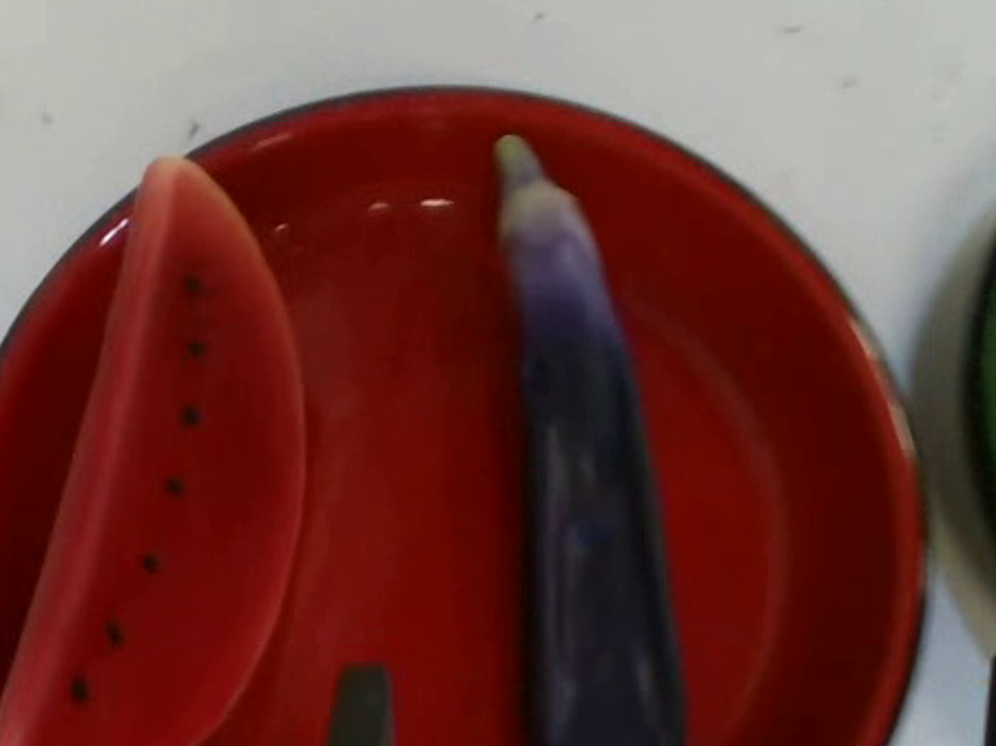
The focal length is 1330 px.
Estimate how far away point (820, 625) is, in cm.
33.7
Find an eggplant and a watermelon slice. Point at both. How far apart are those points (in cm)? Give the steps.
Eggplant: pixel (592, 536), depth ≈ 32.6 cm
Watermelon slice: pixel (158, 514), depth ≈ 30.7 cm
Gap across the image ≈ 10.2 cm
Depth gap = 32.6 − 30.7 = 1.9 cm
Straight-line distance = √(gap across the image² + depth gap²) = √(10.2² + 1.9²) = 10.4 cm
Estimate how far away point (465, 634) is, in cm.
35.6
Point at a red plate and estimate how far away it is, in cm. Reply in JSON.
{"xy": [771, 401], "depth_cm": 35.9}
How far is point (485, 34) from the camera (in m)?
0.418
